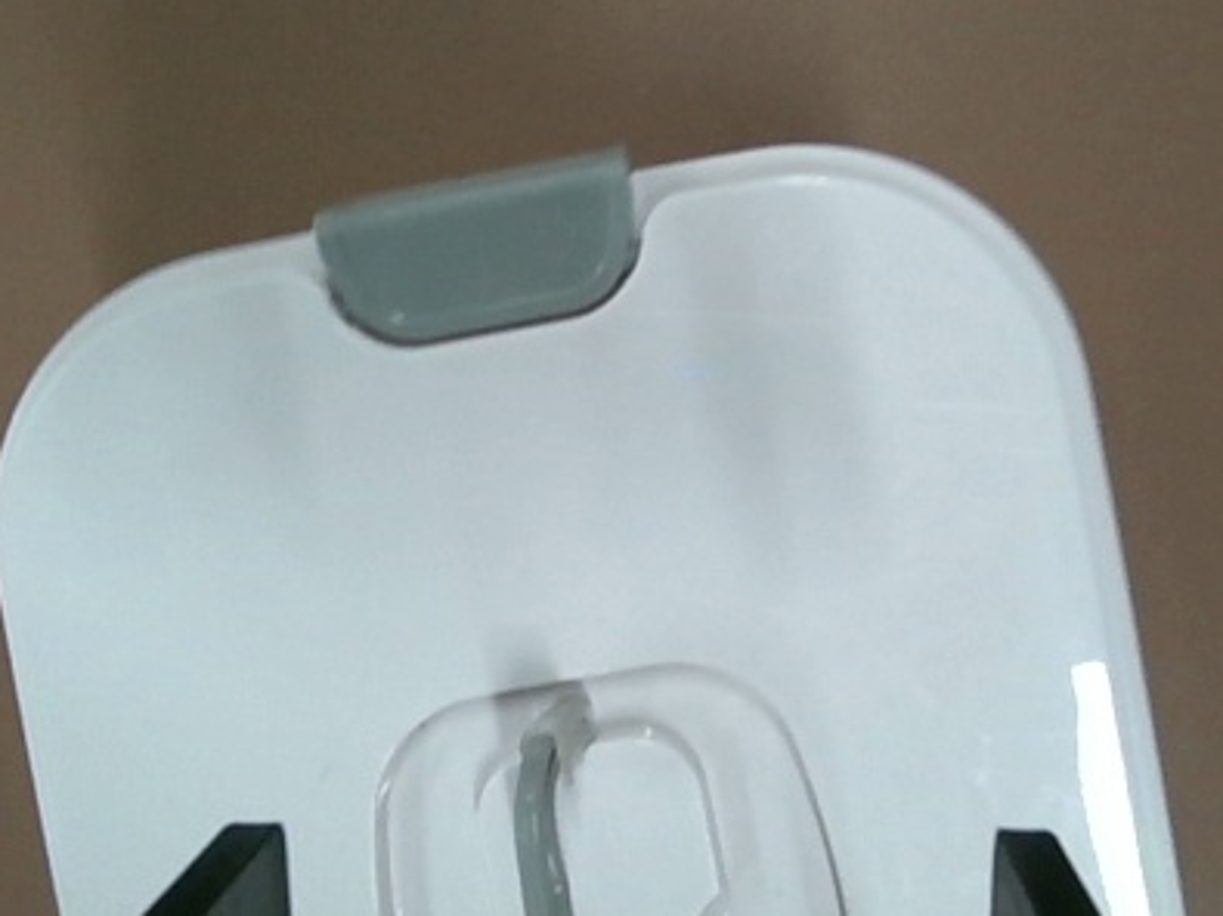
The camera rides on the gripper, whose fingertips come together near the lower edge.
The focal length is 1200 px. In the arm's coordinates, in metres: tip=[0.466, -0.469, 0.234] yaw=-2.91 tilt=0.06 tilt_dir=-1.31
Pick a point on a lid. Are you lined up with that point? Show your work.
Lid: at (639, 604)
Going straight down, the gripper lands at: (667, 731)
Gap right in the picture ~ -0.005 m
Gap up in the picture ~ 0.027 m
Picture right, in the arm's axes = (cos(yaw), sin(yaw)) = (cos(-2.91), sin(-2.91)) = (-0.973, -0.230)
Picture up, in the arm's axes = (-sin(yaw), cos(yaw)) = (0.230, -0.973)
Move = gap right * picture right + gap up * picture up = -0.005 * (-0.973, -0.230) + 0.027 * (0.230, -0.973) = (0.011, -0.025) m
Goal = tip + move = (0.466, -0.469) + (0.011, -0.025) = (0.477, -0.494) m
Distance to move = sqrt(0.011**2 + (-0.025)**2) = 0.027 m
Lined up (within 0.02 m)? 0.027 >= 0.02, so no
